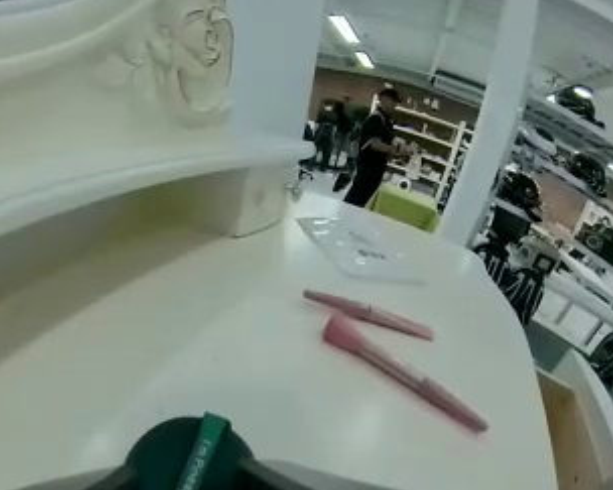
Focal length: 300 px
Could you estimate how far the small dark-green round disc @ column 182, row 488 is from the camera? Measure in centimetres.
7.6 centimetres
Tell me by how much pixel column 222, row 31 is farther from the camera than pixel column 95, row 291. Measure in centimetres.
17.0 centimetres
How far into the scene is pixel column 152, row 119, counting from the camera? Measure in centimetres.
27.8 centimetres
